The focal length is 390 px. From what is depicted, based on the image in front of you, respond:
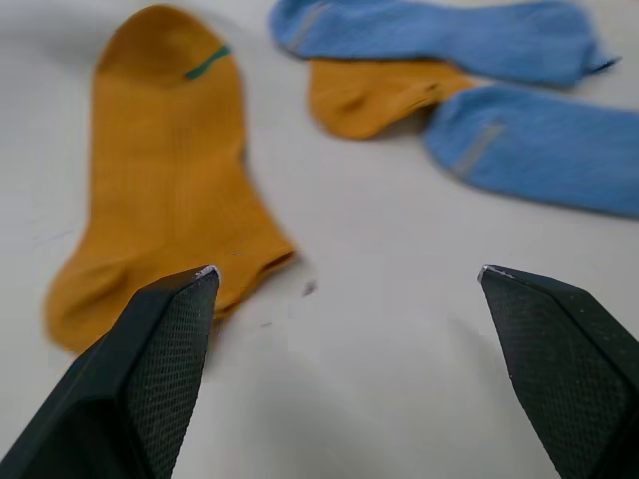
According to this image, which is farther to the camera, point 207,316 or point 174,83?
point 174,83

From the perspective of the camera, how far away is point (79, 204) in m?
0.191

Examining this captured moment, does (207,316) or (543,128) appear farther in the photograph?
(543,128)

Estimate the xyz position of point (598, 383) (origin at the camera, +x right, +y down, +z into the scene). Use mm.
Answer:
(45, 23, 61)

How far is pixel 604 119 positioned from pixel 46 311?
276 mm

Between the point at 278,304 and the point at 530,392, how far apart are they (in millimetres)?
98

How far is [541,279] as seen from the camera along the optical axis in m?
0.084

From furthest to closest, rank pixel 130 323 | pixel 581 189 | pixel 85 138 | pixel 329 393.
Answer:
pixel 85 138, pixel 581 189, pixel 329 393, pixel 130 323

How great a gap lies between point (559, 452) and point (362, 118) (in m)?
0.178

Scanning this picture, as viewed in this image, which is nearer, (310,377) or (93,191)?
(310,377)

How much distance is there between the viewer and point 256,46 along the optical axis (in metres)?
0.266

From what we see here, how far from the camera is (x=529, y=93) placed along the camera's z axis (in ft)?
0.719

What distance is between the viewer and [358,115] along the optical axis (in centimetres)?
21.4

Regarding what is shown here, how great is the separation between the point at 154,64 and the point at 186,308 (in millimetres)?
208

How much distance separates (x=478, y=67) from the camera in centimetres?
23.7

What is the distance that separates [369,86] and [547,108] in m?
0.099

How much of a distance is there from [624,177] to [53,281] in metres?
0.256

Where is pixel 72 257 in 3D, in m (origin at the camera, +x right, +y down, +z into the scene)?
(-0.104, 0.008, 0.163)

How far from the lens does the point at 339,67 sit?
245mm

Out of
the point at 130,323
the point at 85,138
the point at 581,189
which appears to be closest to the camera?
the point at 130,323

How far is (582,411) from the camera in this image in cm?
6.4

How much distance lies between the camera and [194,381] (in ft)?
0.277

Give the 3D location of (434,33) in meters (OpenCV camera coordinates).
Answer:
(0.077, -0.135, 0.253)
